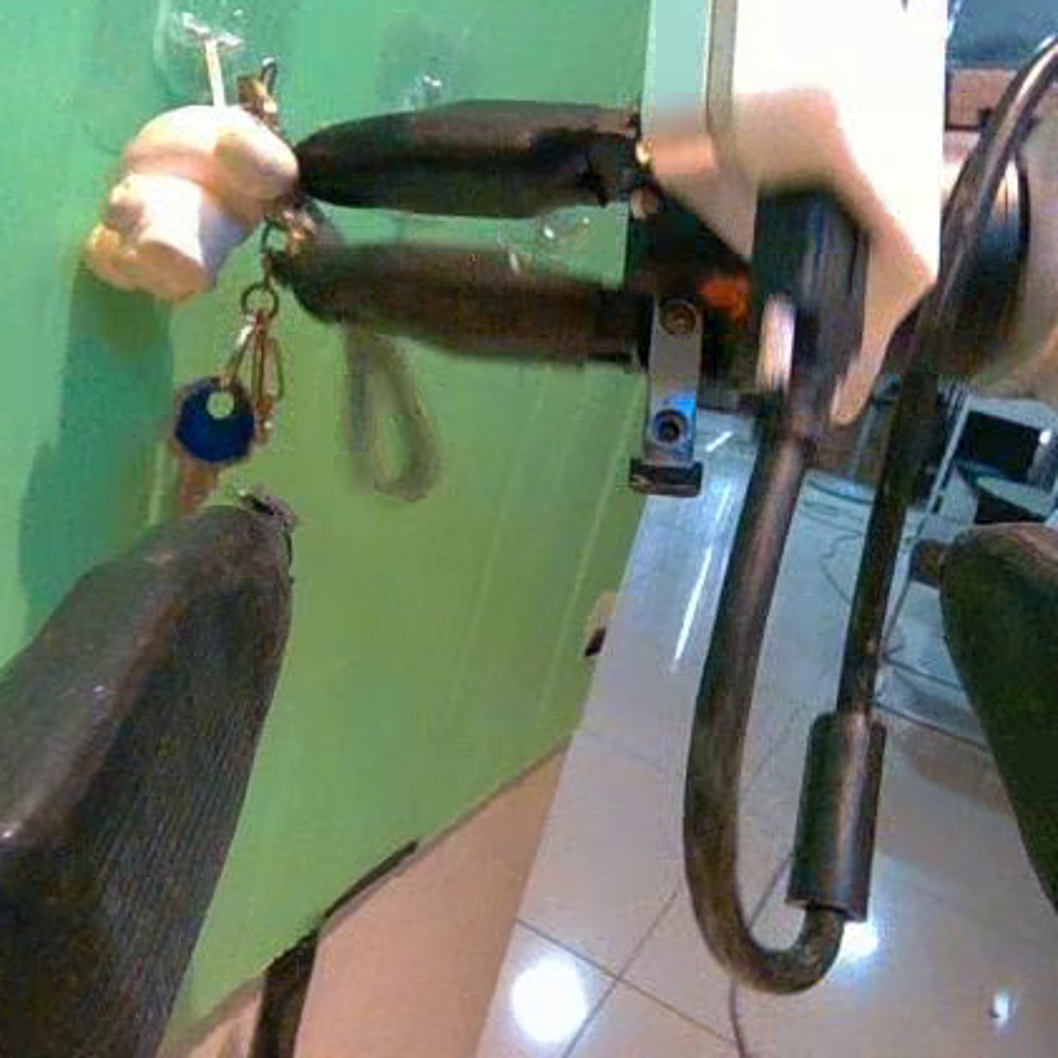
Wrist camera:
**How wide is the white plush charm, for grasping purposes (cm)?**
2.8 cm.

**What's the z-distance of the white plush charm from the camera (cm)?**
19.9 cm.

